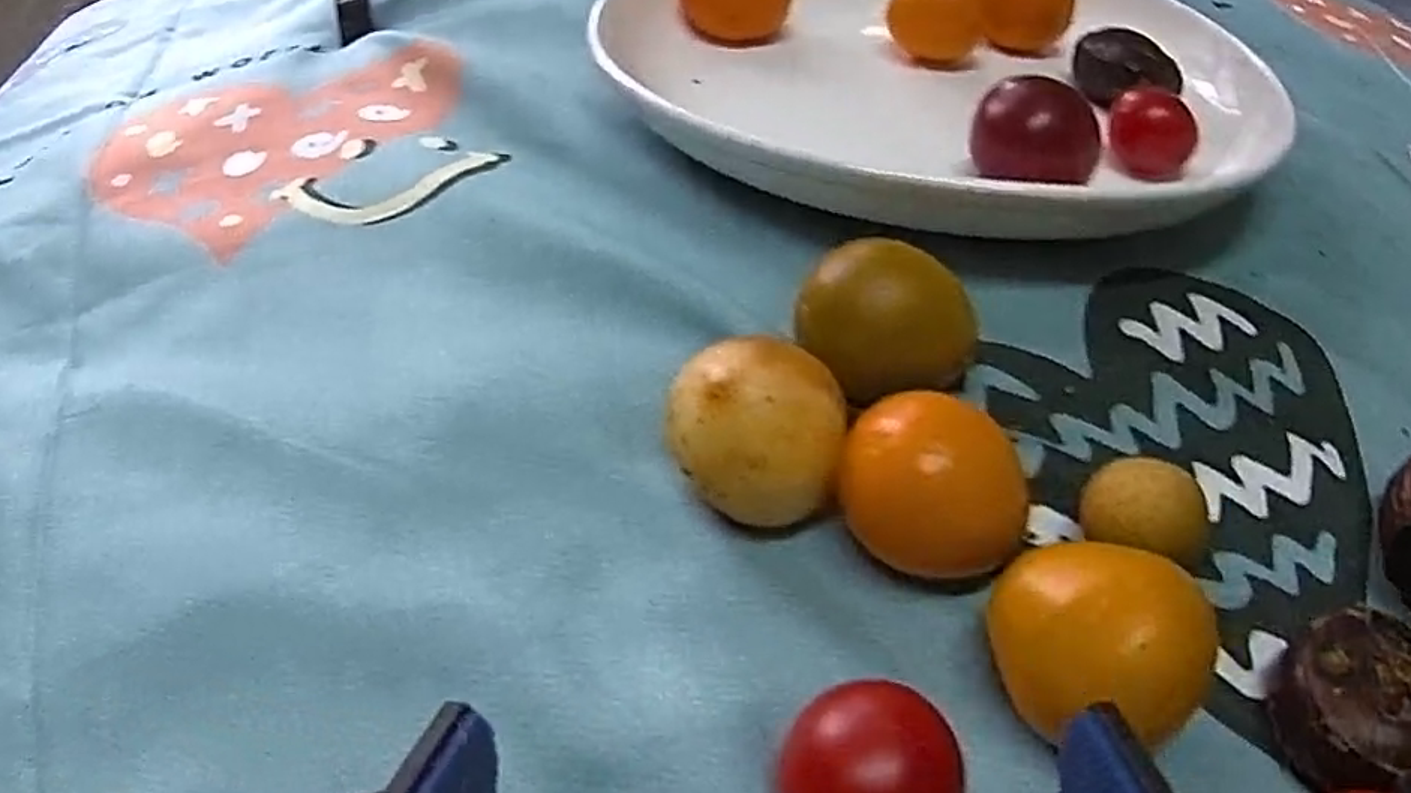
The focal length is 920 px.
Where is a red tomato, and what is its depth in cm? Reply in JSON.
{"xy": [870, 774], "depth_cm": 13.0}
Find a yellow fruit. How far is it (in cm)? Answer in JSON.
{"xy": [1087, 625], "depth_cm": 14.0}
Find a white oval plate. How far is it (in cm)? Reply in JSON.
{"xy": [829, 117], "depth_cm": 30.0}
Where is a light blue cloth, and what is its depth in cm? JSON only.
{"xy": [120, 543], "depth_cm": 17.4}
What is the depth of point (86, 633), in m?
0.16
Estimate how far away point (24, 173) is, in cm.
27.3
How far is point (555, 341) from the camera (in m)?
0.22
